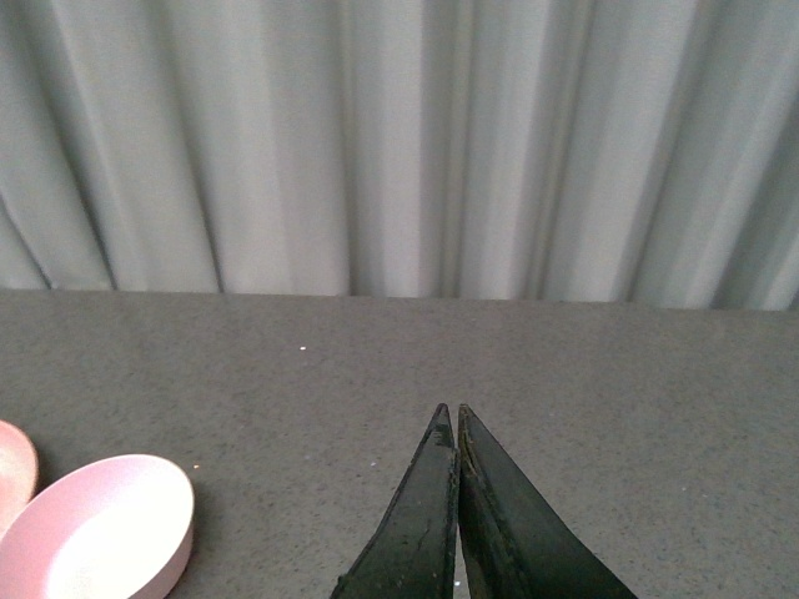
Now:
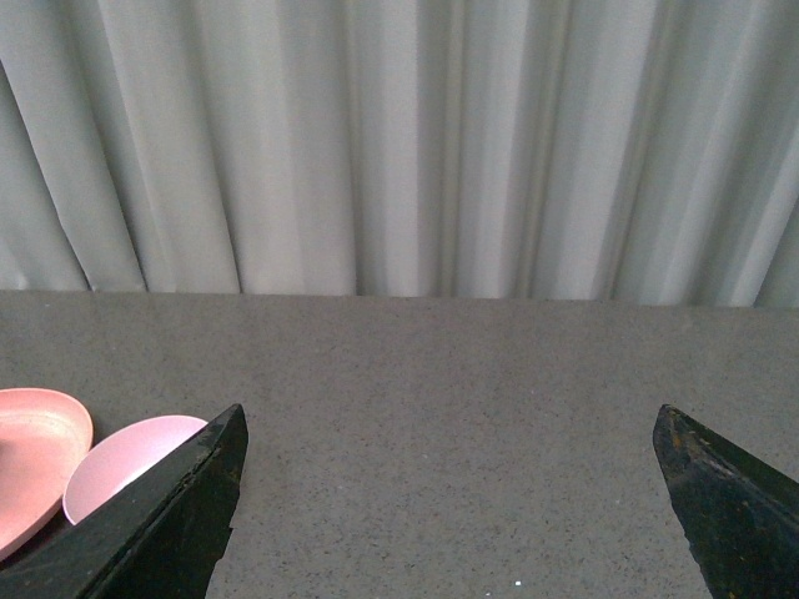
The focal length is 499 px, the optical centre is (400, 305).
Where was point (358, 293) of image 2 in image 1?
[352, 293]
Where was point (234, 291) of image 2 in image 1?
[212, 290]
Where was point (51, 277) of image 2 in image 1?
[4, 273]
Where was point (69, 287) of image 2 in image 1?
[25, 285]
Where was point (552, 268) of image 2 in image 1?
[567, 267]
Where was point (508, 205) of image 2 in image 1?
[522, 196]
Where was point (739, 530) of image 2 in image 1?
on the gripper
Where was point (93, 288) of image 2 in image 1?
[52, 286]
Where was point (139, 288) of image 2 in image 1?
[105, 286]
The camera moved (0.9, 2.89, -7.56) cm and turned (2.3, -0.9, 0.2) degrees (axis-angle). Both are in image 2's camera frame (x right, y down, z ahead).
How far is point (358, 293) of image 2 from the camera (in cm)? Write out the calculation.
In image 1: (352, 293)
Lens distortion: small
With the camera's turn undone = (352, 293) rotated by (-2.3, 0.9, -0.2) degrees = (360, 313)
Parallax in y = 313 - 293 = 20 px
Pixels from centre = 313 - 305 = 8 px
Depth = (focal length * move down - pixels from centre * move ahead) / parallax = (499 * 2.89 - 8 * (-7.56)) / 20 = (1442.11 - (-60.48)) / 20 = 1502.59 / 20 = 75.1 cm
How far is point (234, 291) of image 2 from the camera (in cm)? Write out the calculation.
In image 1: (212, 290)
Lens distortion: small
With the camera's turn undone = (212, 290) rotated by (-2.3, 0.9, -0.2) degrees = (221, 311)
Parallax in y = 311 - 291 = 20 px
Pixels from centre = 311 - 305 = 6 px
Depth = (focal length * move down - pixels from centre * move ahead) / parallax = (499 * 2.89 - 6 * (-7.56)) / 20 = (1442.11 - (-45.36)) / 20 = 1487.47 / 20 = 74.4 cm
